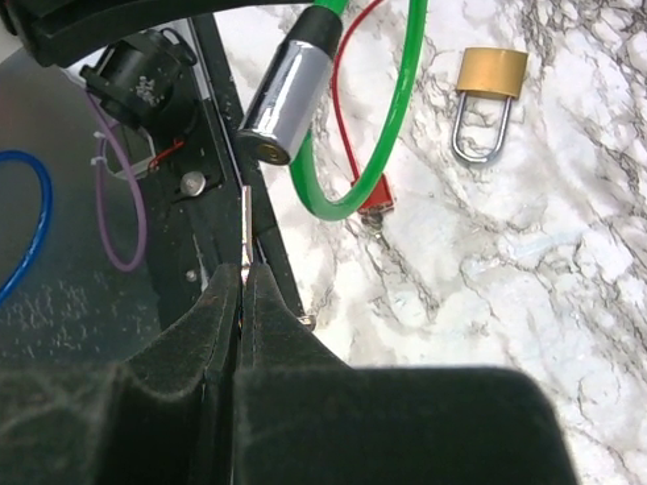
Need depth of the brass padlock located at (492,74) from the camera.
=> It's about 47.8 centimeters away.
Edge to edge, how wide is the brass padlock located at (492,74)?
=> I'd put it at 4.5 centimeters.
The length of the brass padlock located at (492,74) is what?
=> Roughly 11.1 centimeters at its longest.
